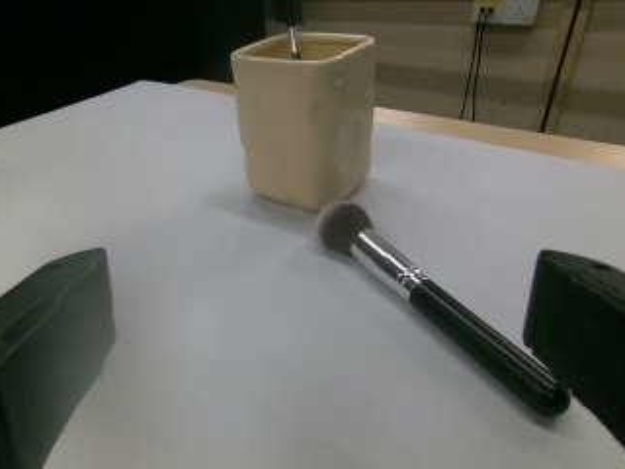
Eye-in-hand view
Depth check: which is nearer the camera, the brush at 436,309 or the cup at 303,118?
the brush
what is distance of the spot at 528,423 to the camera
7.1 inches
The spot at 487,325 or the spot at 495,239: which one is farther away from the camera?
the spot at 495,239
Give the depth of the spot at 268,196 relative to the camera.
12.8 inches
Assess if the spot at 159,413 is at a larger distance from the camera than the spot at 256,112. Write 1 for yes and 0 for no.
0
